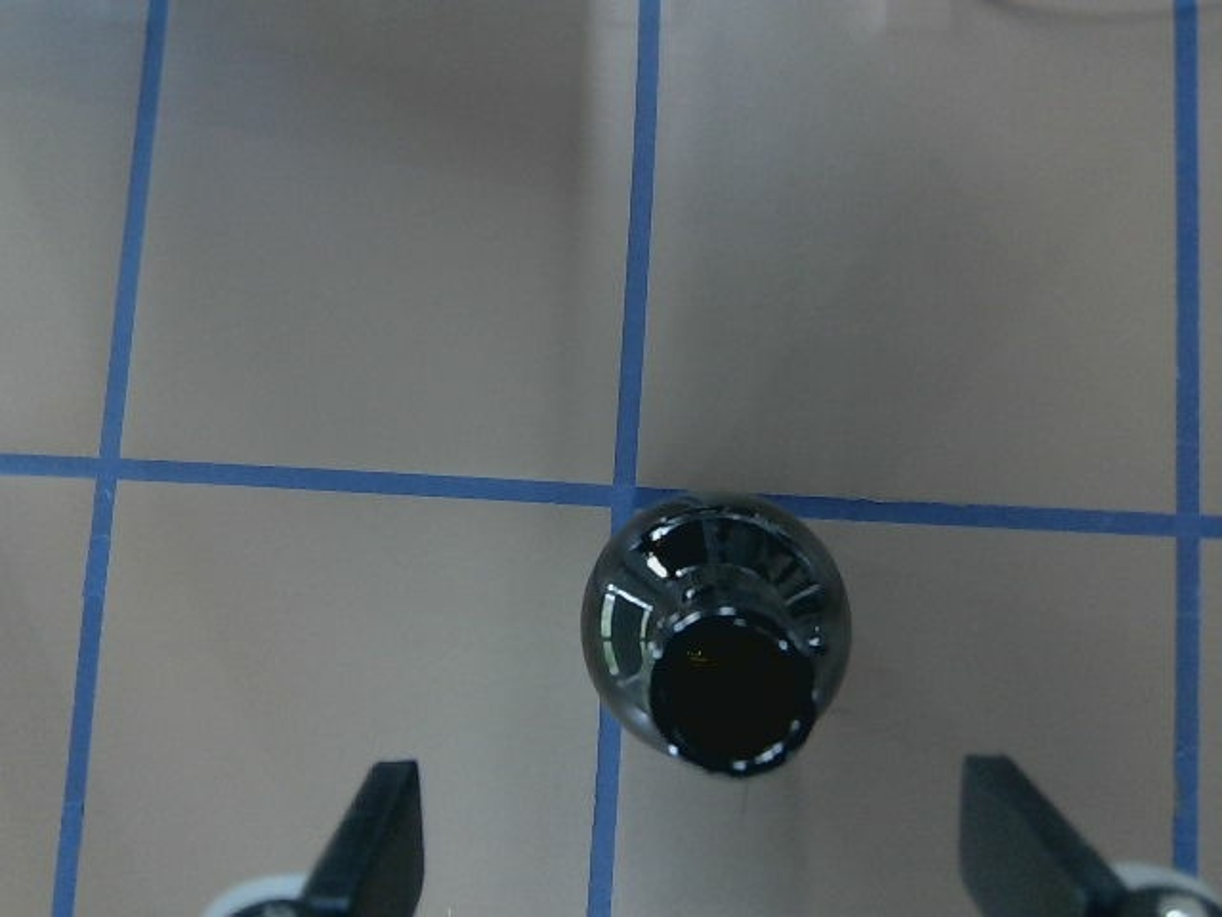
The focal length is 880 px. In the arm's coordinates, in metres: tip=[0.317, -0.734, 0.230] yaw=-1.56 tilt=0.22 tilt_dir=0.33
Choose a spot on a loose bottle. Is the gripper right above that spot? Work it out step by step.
Loose bottle: at (728, 639)
Going straight down, the gripper lands at: (682, 647)
Gap right in the picture: about 0.007 m
Gap up in the picture: about 0.027 m
Picture right, in the arm's axes = (cos(yaw), sin(yaw)) = (cos(-1.56), sin(-1.56)) = (0.011, -1.000)
Picture up, in the arm's axes = (-sin(yaw), cos(yaw)) = (1.000, 0.011)
Move = gap right * picture right + gap up * picture up = 0.007 * (0.011, -1.000) + 0.027 * (1.000, 0.011) = (0.027, -0.007) m
Target = tip + move = (0.317, -0.734) + (0.027, -0.007) = (0.344, -0.741) m
Length of the move = sqrt(0.027^2 + (-0.007)^2) = 0.028 m
Lined up (within 0.02 m)? 0.028 >= 0.02, so no
